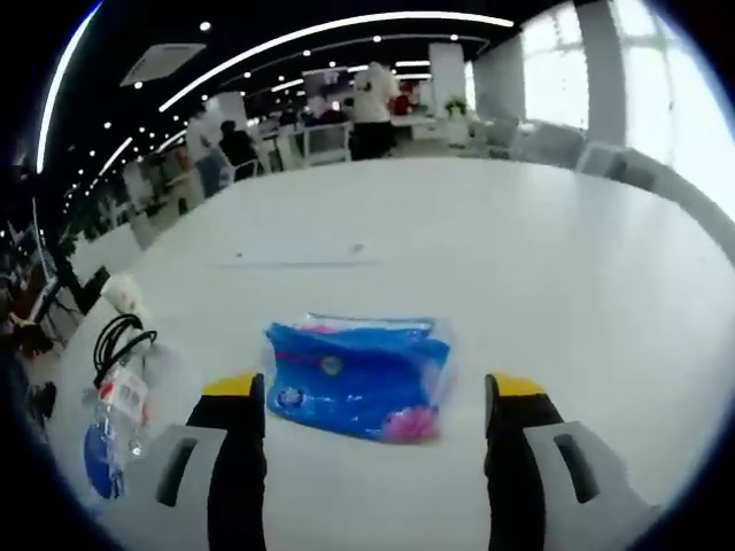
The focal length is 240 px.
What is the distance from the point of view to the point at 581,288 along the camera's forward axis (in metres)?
0.21

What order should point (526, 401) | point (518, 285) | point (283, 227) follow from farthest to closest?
point (283, 227), point (518, 285), point (526, 401)

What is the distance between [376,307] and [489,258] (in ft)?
0.50

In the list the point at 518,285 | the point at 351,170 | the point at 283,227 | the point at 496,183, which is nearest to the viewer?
the point at 518,285

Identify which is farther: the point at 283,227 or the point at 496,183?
the point at 496,183

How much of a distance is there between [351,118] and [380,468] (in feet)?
8.43

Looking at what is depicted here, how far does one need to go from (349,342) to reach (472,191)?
1.426ft

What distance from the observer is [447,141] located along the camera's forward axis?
7.533 ft

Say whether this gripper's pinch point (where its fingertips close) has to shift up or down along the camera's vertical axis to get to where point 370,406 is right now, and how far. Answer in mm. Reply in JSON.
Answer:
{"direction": "down", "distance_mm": 36}

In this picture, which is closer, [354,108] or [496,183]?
[496,183]

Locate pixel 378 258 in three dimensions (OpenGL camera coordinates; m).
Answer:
(0.007, 0.015, -0.301)

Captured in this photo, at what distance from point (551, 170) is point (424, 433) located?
880 mm

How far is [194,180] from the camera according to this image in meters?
3.22

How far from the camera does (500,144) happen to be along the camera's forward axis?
2.02 metres

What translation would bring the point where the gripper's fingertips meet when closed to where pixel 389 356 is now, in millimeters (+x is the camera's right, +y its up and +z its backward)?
(0, -2, -28)

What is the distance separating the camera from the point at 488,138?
7.072ft

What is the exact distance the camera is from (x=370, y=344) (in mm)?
161

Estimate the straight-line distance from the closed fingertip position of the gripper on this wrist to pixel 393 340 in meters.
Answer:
0.04

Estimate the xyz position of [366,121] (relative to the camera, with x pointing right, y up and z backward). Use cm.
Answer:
(-5.5, 147.3, -207.0)

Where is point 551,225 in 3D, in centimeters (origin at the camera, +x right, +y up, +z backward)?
(30.2, 7.7, -32.4)

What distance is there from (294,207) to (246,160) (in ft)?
7.96

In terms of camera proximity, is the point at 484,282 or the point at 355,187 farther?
the point at 355,187

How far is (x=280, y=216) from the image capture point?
46.7cm

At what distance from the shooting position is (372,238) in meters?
0.34

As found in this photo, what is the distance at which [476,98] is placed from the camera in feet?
12.87

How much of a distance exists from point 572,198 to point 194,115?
4.06m

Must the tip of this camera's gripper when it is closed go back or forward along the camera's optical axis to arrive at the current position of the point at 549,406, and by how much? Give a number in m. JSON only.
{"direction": "back", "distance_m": 0.065}
